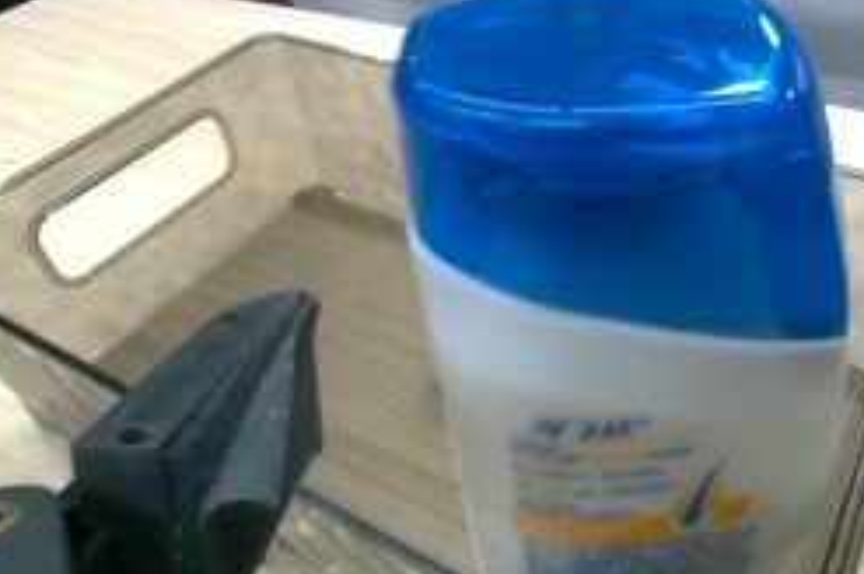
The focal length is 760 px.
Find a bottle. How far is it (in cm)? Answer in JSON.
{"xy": [627, 246], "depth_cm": 7.7}
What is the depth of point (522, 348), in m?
0.087
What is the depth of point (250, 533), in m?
0.079
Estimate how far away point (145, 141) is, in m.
0.270
